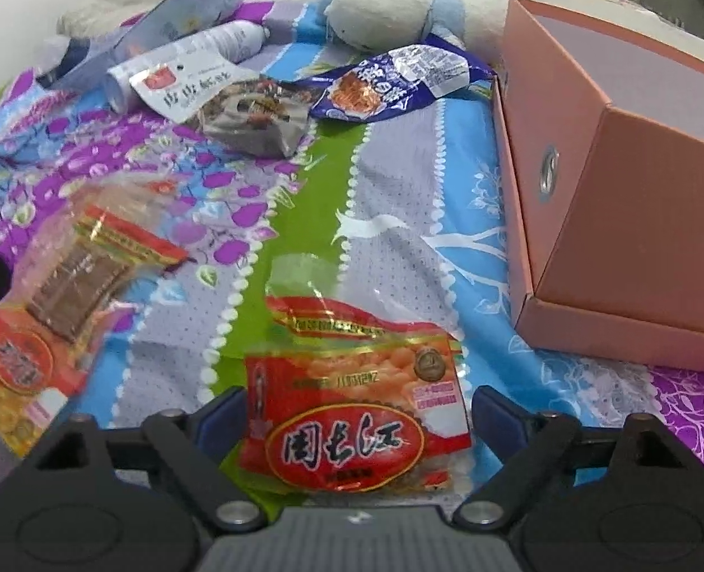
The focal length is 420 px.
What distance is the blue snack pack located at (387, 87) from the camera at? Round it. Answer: Roughly 36 centimeters.
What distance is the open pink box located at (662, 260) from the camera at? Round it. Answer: Roughly 13 centimeters.
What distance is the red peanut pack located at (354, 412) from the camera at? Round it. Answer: Roughly 12 centimeters.
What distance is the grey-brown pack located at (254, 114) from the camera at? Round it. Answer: Roughly 29 centimeters.
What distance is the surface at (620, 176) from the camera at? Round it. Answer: Roughly 11 centimeters.
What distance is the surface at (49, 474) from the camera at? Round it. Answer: Roughly 5 centimeters.
